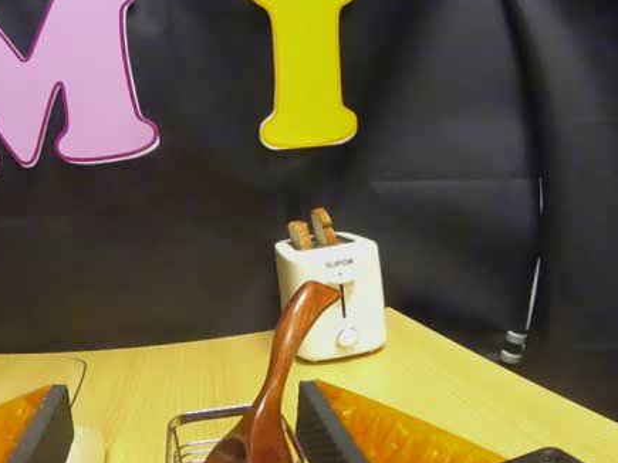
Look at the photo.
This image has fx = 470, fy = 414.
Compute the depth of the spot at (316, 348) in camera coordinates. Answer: 59.8 cm.
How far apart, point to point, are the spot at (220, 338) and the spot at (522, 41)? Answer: 77.1 cm.
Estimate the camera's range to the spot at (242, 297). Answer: 74.8 cm.
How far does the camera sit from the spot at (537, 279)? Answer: 75.1 cm.
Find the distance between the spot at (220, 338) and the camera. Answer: 75.4 cm.
